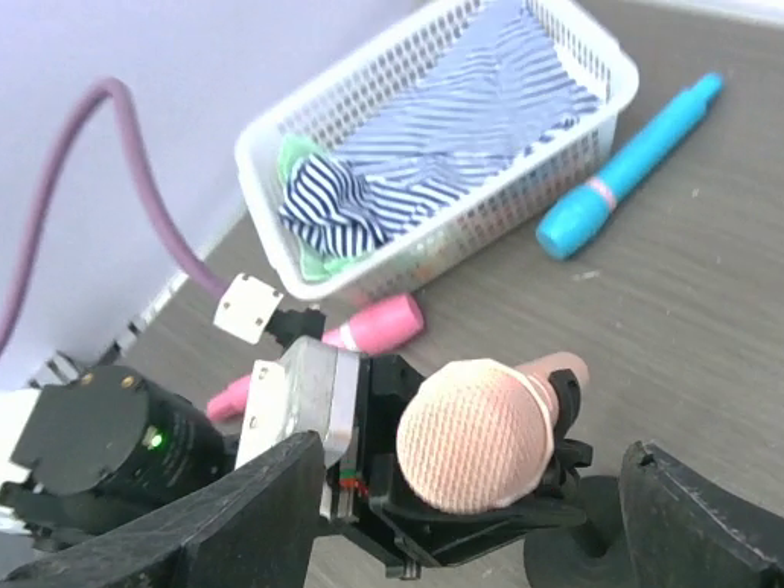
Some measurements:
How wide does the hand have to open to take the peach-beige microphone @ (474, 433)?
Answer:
The true width of the peach-beige microphone @ (474, 433) is 0.052 m.
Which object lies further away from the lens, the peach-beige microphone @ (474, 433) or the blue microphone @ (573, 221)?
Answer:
Of the pair the peach-beige microphone @ (474, 433) and the blue microphone @ (573, 221), the one farther out is the blue microphone.
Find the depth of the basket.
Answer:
As far as I can tell, the basket is 0.679 m from the camera.
